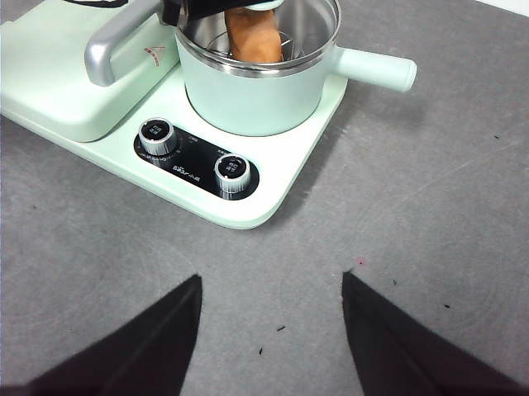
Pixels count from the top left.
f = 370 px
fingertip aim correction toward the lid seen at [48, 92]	Left: 8.4 inches and up: 1.4 inches
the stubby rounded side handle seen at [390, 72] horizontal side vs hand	Right
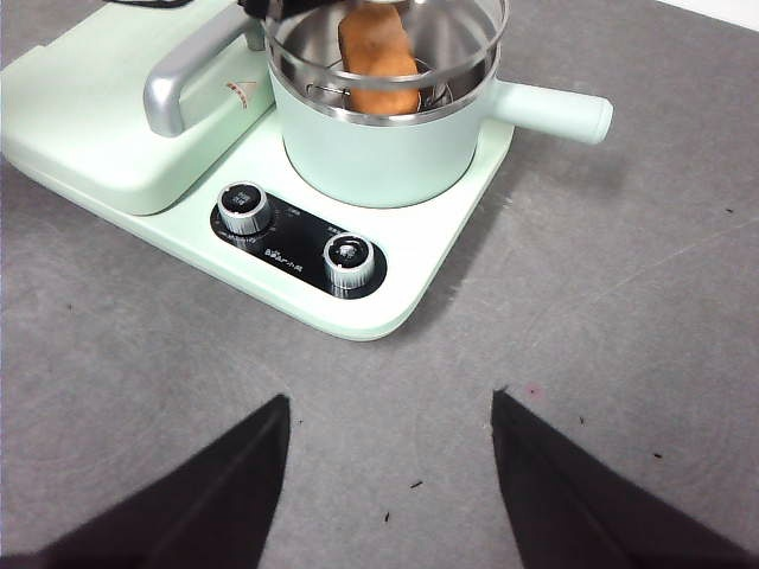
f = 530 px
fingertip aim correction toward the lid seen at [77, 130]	Left: 8.5 inches and up: 1.4 inches
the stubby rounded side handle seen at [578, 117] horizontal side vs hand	Right
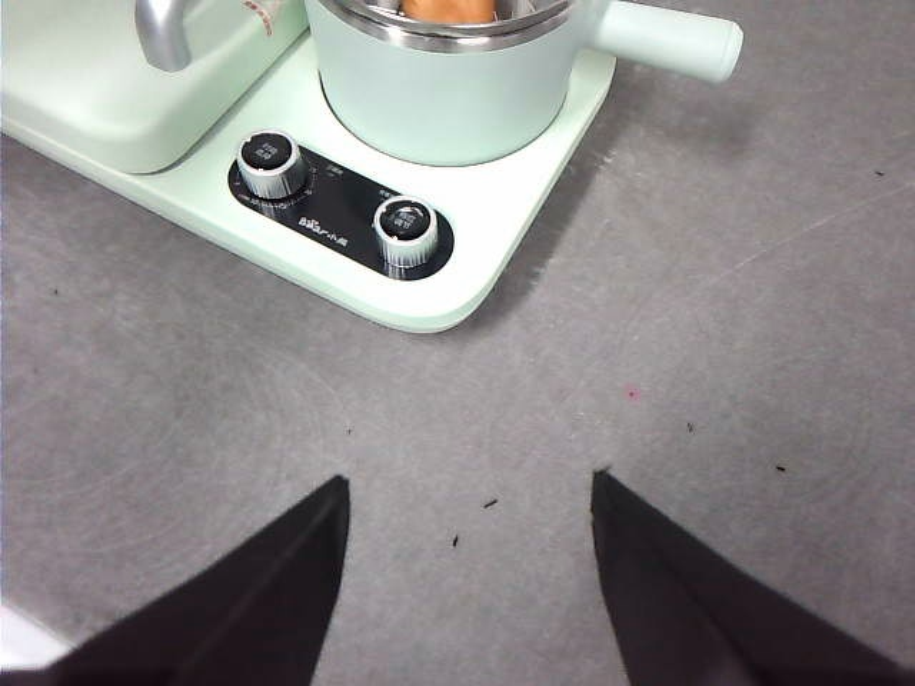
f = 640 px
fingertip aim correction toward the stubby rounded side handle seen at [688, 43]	Right: 4.5 inches and up: 3.7 inches
